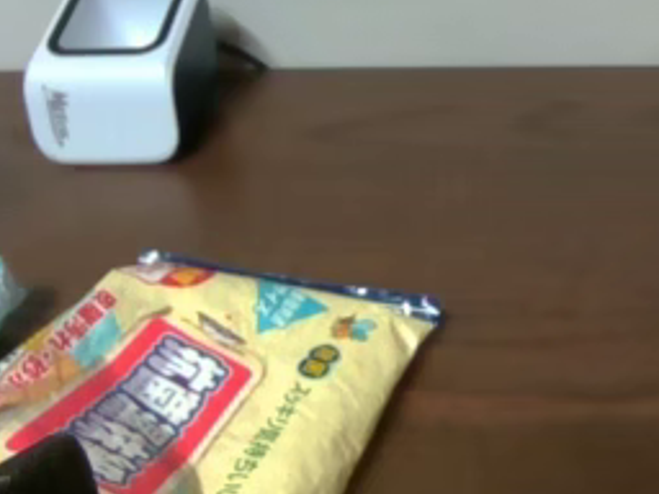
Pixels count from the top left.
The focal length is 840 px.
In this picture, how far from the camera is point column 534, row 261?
It's 39.5 centimetres away.

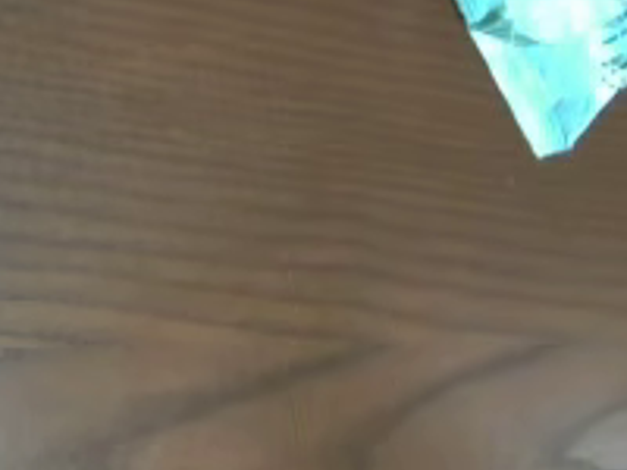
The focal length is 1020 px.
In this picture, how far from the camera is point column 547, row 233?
It's 35.9 centimetres away.

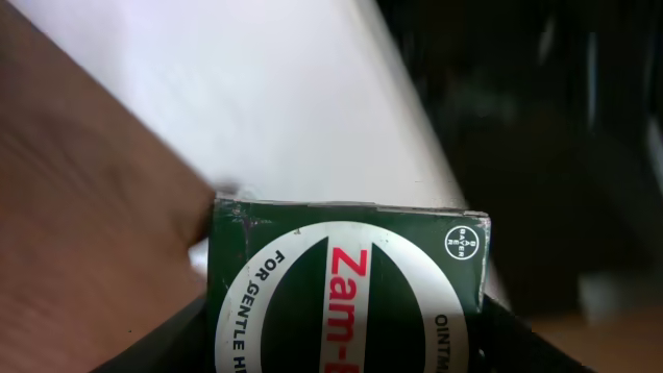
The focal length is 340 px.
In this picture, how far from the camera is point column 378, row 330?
It's 7.1 centimetres away.

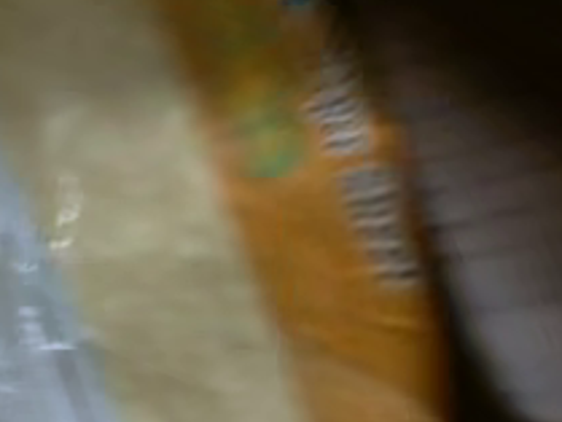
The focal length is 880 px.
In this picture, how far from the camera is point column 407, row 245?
It's 10.1 centimetres away.

